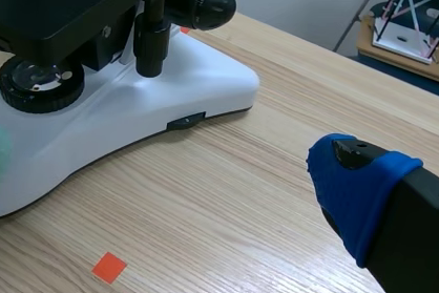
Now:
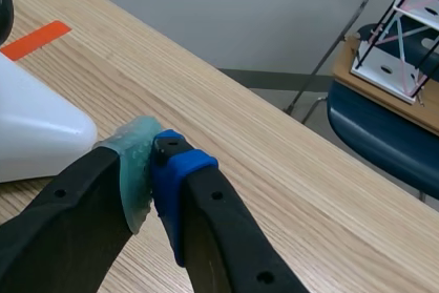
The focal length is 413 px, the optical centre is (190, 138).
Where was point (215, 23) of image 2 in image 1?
hidden
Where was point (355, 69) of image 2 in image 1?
[376, 42]
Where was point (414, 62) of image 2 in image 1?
[424, 30]
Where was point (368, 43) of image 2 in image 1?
[382, 18]
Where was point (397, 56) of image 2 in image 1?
[410, 26]
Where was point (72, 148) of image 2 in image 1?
[248, 89]
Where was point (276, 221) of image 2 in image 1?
[377, 128]
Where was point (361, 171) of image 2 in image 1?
[423, 94]
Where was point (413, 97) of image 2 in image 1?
[429, 58]
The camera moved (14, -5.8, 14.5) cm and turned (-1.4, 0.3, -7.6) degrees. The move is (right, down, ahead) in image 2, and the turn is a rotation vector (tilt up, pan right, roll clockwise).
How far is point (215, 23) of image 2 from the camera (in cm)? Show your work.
Match in image 1: hidden, so can't triangulate
Depth by eye ≈ 120.7 cm
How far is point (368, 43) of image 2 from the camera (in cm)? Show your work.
Match in image 1: (382, 18)
Lens distortion: small
Without the rotation = (382, 18) rotated by (1.4, -0.3, 7.6) degrees = (396, 34)
Parallax in x = 396 - 368 = 28 px
Pixels from centre = 396 - 190 = 206 px
Depth = (focal length * move right - pixels from centre * move ahead) / parallax = (413 * 14 - 206 * 14.5) / 28 = (5782 - 2987) / 28 = 2795 / 28 = 99.8 cm
